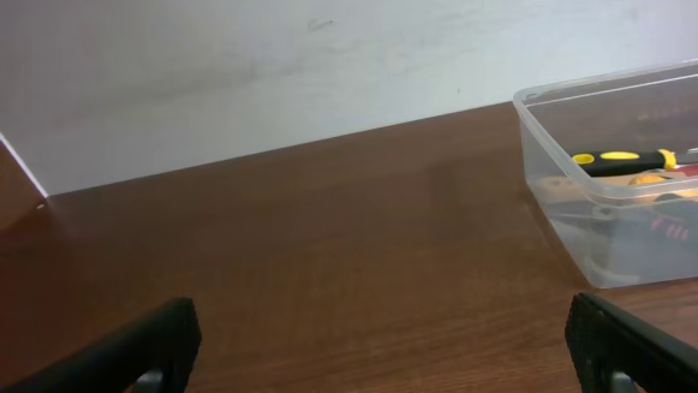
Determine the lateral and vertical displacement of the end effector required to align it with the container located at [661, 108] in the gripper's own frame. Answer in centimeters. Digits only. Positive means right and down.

[27.6, 3.6]

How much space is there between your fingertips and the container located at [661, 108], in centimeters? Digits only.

41.5

